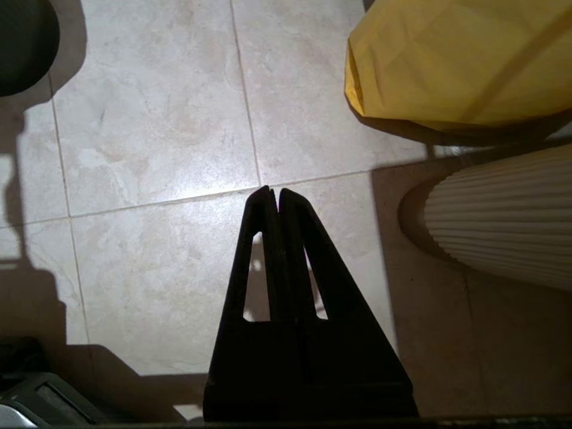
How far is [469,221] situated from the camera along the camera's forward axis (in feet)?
1.505

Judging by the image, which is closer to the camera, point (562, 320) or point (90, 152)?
point (90, 152)

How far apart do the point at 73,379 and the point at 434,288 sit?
0.586 meters

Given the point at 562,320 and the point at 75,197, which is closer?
the point at 75,197

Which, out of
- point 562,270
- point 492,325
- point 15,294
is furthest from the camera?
point 492,325

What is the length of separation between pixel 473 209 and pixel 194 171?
38.6cm

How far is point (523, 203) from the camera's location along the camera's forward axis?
386 mm

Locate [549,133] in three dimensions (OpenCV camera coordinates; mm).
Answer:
(426, -133, 665)

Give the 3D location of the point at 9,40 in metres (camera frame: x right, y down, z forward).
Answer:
(-0.365, -0.230, 0.473)

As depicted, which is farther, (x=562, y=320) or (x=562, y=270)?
(x=562, y=320)

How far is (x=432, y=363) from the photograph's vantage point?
636 millimetres

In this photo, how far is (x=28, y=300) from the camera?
0.558m

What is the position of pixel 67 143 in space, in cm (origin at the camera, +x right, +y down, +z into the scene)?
(-34.4, -11.1, 57.2)

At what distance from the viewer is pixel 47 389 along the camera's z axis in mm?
405

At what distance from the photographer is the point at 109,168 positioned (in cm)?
57.8

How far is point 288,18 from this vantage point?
614 millimetres

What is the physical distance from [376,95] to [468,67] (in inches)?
5.72

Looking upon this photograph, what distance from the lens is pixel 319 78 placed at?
617 millimetres

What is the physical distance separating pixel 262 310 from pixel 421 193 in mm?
290

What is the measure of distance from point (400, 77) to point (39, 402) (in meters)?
0.563

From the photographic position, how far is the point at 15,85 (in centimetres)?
54.5

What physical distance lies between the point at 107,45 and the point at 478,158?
0.620 m

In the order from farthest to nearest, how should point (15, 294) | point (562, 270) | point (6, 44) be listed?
point (15, 294), point (6, 44), point (562, 270)
